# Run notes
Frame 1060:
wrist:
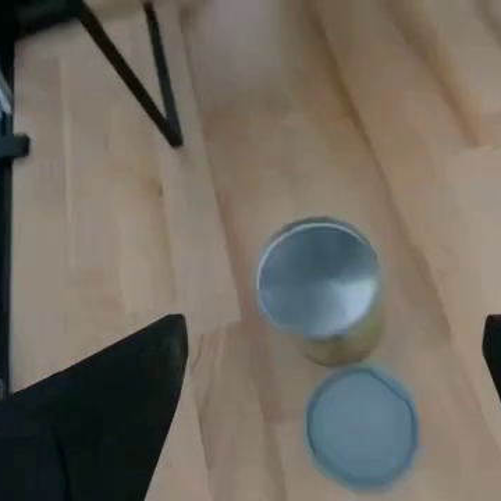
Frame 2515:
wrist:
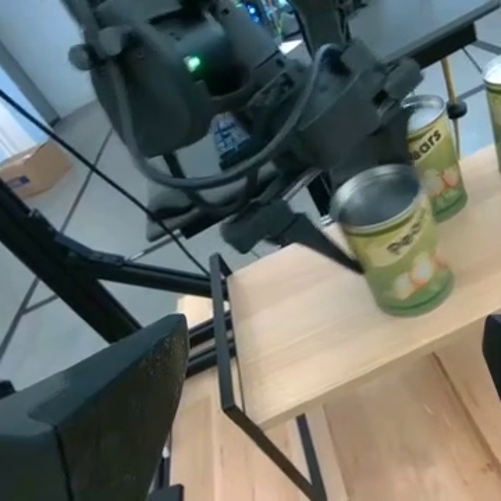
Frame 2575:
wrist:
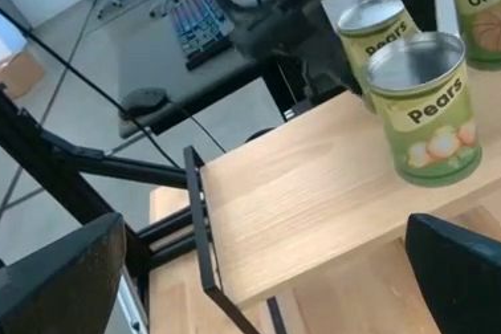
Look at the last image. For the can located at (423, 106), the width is 0.063 m.
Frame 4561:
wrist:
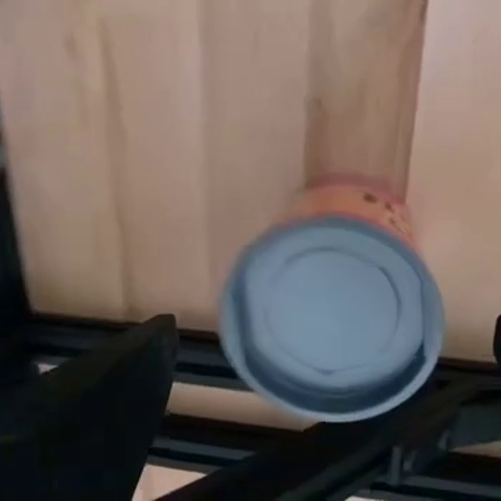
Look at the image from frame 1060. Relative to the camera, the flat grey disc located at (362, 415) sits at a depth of 0.247 m.
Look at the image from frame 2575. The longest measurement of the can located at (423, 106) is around 0.118 m.
